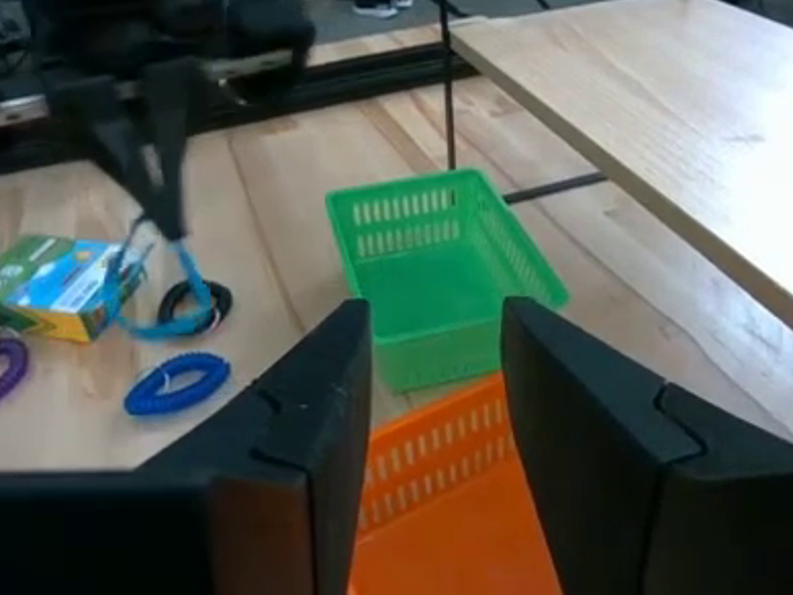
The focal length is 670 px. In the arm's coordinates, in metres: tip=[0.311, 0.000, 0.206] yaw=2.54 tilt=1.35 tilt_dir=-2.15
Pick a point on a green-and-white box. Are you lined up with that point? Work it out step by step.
Green-and-white box: pixel (54, 287)
Spot straight below the gripper: below the image
Offset right in the image ≈ -0.252 m
Offset up in the image ≈ 0.263 m
Image right, in the arm's axes = (cos(yaw), sin(yaw)) = (cos(2.54), sin(2.54)) = (-0.824, 0.566)
Image up, in the arm's axes = (-sin(yaw), cos(yaw)) = (-0.566, -0.824)
Move = offset right × image right + offset up × image up = -0.252 × (-0.824, 0.566) + 0.263 × (-0.566, -0.824) = (0.059, -0.359) m
Goal = tip + move = (0.311, 0.000) + (0.059, -0.359) = (0.370, -0.359) m
Length of the move = √(0.059² + (-0.359)²) = 0.364 m
Lined up (within 0.02 m)? 0.364 ≥ 0.02, so no
